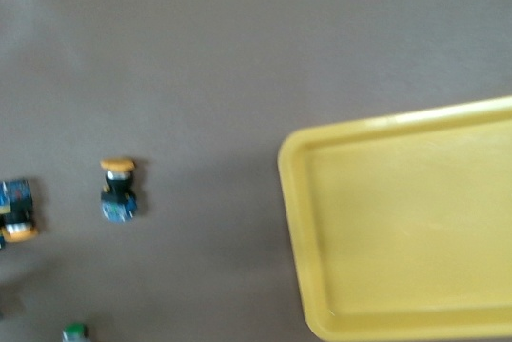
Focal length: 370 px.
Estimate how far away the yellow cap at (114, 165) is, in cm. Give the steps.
Physical size ≈ 3.9 cm
Edges: (101, 165), (134, 165)
Size in pixels = 134 - 101 = 33 px
Distance from the camera = focal length * physical size / size in pixels = 370 * 3.9 / 33 = 43.7 cm
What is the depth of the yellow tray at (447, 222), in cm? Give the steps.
Physical size ≈ 26.3 cm
Edges: (439, 108), (475, 336)
Size in pixels = sqrt((475 - 439)^2 + (336 - 108)^2) = 231 px
Distance from the camera = focal length * physical size / size in pixels = 370 * 26.3 / 231 = 42.1 cm
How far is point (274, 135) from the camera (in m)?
0.432
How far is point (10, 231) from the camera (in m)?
0.504
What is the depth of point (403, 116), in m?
0.379
